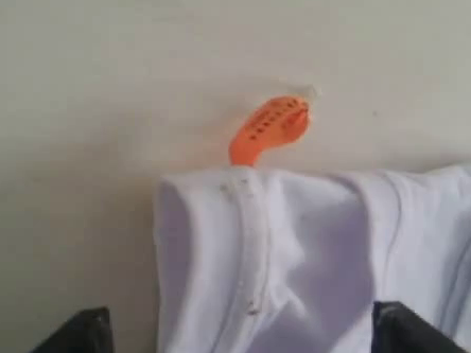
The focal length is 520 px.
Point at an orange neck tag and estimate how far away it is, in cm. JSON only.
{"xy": [268, 127], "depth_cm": 18.3}
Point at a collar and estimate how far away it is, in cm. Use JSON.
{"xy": [253, 240], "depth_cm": 14.8}
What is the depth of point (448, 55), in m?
0.29
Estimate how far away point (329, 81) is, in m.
0.24
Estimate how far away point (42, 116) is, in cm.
16.3
